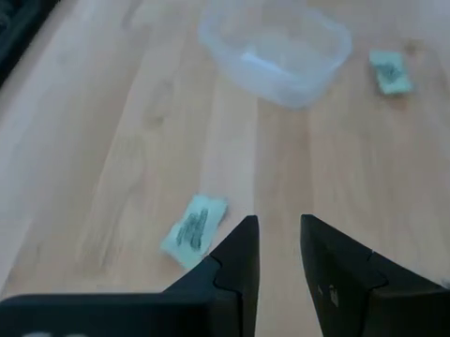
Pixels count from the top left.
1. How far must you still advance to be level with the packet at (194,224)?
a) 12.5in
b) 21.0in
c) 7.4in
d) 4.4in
d)
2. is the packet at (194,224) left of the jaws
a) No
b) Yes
b)
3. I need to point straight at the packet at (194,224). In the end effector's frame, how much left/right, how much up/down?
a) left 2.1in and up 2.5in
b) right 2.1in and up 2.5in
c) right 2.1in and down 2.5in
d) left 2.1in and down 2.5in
d)
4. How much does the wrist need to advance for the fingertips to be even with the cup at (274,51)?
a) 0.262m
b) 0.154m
a)
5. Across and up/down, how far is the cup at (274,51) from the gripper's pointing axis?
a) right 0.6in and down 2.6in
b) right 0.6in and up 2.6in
b)
